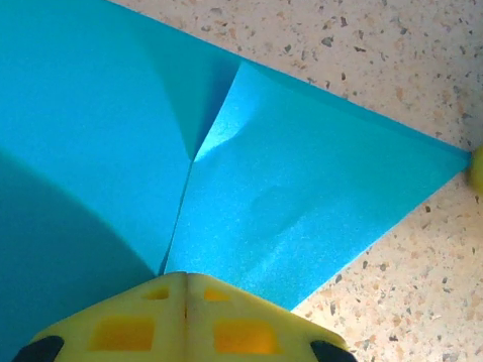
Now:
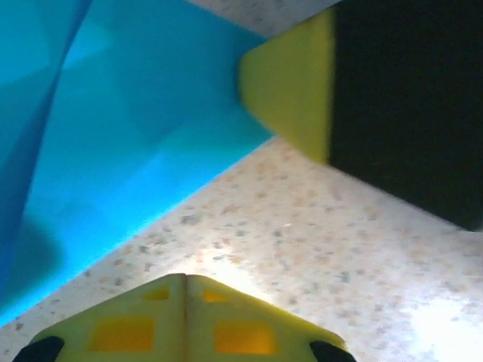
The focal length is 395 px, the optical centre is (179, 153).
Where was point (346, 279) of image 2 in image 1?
out of view
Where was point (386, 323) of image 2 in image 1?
out of view
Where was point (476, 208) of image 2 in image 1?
moved
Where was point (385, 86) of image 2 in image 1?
out of view
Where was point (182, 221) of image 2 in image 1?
[442, 359]
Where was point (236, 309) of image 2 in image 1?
on the gripper
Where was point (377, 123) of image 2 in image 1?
out of view
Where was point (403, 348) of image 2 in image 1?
out of view
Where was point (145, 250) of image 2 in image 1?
out of view
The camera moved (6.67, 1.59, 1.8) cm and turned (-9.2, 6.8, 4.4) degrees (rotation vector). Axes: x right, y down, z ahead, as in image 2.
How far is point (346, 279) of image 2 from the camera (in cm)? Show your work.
In image 1: out of view, so can't triangulate
Depth ~ 13.9 cm
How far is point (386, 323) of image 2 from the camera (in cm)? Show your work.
In image 1: out of view, so can't triangulate
Depth ~ 14.7 cm
